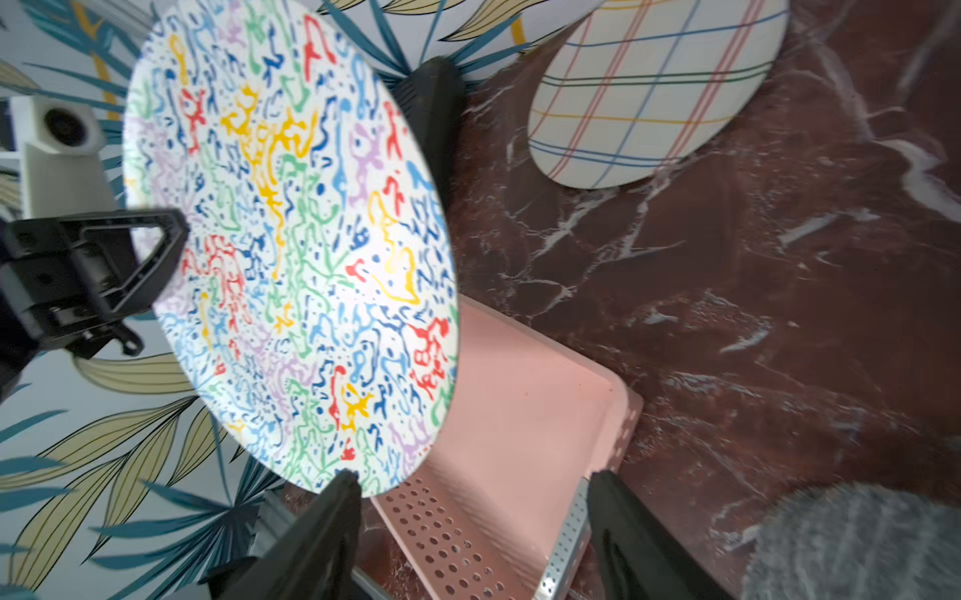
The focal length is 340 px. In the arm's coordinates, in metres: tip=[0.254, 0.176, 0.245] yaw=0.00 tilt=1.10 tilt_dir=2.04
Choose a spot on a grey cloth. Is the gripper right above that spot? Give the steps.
Grey cloth: pixel (857, 541)
Going straight down, the gripper lands at: (680, 481)
Error right in the image ≈ 0.080 m
Error up in the image ≈ -0.020 m
Image right, in the arm's axes = (cos(yaw), sin(yaw)) = (cos(0.00), sin(0.00)) = (1.000, 0.000)
Image up, in the arm's axes = (-sin(yaw), cos(yaw)) = (0.000, 1.000)
Move = error right · image right + error up · image up = 0.080 · (1.000, 0.000) + (-0.020) · (0.000, 1.000) = (0.080, -0.020) m
Goal = tip + move = (0.254, 0.176) + (0.080, -0.020) = (0.334, 0.156) m
Distance to move = √(0.080² + (-0.020)²) = 0.082 m
Lined up (within 0.02 m)? 0.082 ≥ 0.02, so no
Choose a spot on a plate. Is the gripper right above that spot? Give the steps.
Plate: pixel (291, 248)
Going straight down, the gripper lands at: (680, 481)
Error right in the image ≈ -0.098 m
Error up in the image ≈ 0.100 m
Image right, in the arm's axes = (cos(yaw), sin(yaw)) = (cos(0.00), sin(0.00)) = (1.000, 0.000)
Image up, in the arm's axes = (-sin(yaw), cos(yaw)) = (0.000, 1.000)
Move = error right · image right + error up · image up = -0.098 · (1.000, 0.000) + 0.100 · (0.000, 1.000) = (-0.098, 0.100) m
Goal = tip + move = (0.254, 0.176) + (-0.098, 0.100) = (0.156, 0.276) m
Distance to move = √((-0.098)² + 0.100²) = 0.140 m
Lined up (within 0.02 m)? 0.140 ≥ 0.02, so no
